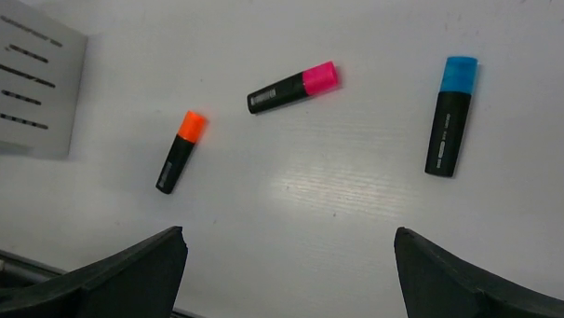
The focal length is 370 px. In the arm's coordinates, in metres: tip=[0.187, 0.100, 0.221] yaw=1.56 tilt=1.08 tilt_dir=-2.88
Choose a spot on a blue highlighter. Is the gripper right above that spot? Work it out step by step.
Blue highlighter: pixel (457, 85)
Spot straight below the gripper: (398, 240)
Gap right in the image ~ 0.058 m
Gap up in the image ~ 0.132 m
Image right, in the arm's axes = (cos(yaw), sin(yaw)) = (cos(1.56), sin(1.56)) = (0.011, 1.000)
Image up, in the arm's axes = (-sin(yaw), cos(yaw)) = (-1.000, 0.011)
Move = gap right * image right + gap up * image up = 0.058 * (0.011, 1.000) + 0.132 * (-1.000, 0.011) = (-0.131, 0.059) m
Goal = tip + move = (0.187, 0.100) + (-0.131, 0.059) = (0.056, 0.159) m
Distance to move = sqrt((-0.131)**2 + 0.059**2) = 0.144 m
Lined up (within 0.02 m)? 0.144 >= 0.02, so no
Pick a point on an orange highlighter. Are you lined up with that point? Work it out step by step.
Orange highlighter: pixel (194, 124)
Spot straight below the gripper: (398, 240)
Gap right in the image ~ -0.232 m
Gap up in the image ~ 0.136 m
Image right, in the arm's axes = (cos(yaw), sin(yaw)) = (cos(1.56), sin(1.56)) = (0.011, 1.000)
Image up, in the arm's axes = (-sin(yaw), cos(yaw)) = (-1.000, 0.011)
Move = gap right * image right + gap up * image up = -0.232 * (0.011, 1.000) + 0.136 * (-1.000, 0.011) = (-0.139, -0.231) m
Goal = tip + move = (0.187, 0.100) + (-0.139, -0.231) = (0.048, -0.131) m
Distance to move = sqrt((-0.139)**2 + (-0.231)**2) = 0.270 m
Lined up (within 0.02 m)? 0.270 >= 0.02, so no
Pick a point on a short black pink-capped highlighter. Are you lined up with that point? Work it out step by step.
Short black pink-capped highlighter: pixel (318, 79)
Spot straight below the gripper: (398, 240)
Gap right in the image ~ -0.071 m
Gap up in the image ~ 0.160 m
Image right, in the arm's axes = (cos(yaw), sin(yaw)) = (cos(1.56), sin(1.56)) = (0.011, 1.000)
Image up, in the arm's axes = (-sin(yaw), cos(yaw)) = (-1.000, 0.011)
Move = gap right * image right + gap up * image up = -0.071 * (0.011, 1.000) + 0.160 * (-1.000, 0.011) = (-0.161, -0.069) m
Goal = tip + move = (0.187, 0.100) + (-0.161, -0.069) = (0.026, 0.031) m
Distance to move = sqrt((-0.161)**2 + (-0.069)**2) = 0.175 m
Lined up (within 0.02 m)? 0.175 >= 0.02, so no
